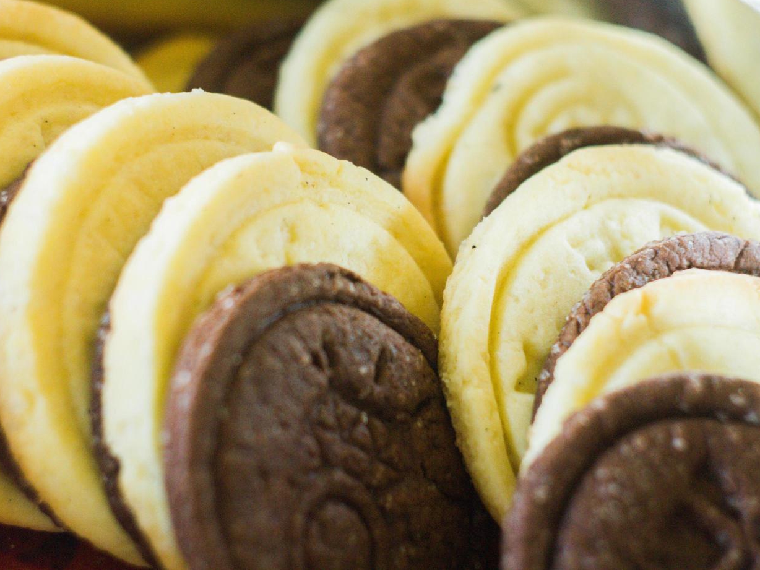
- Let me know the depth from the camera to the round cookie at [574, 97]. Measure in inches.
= 7.7
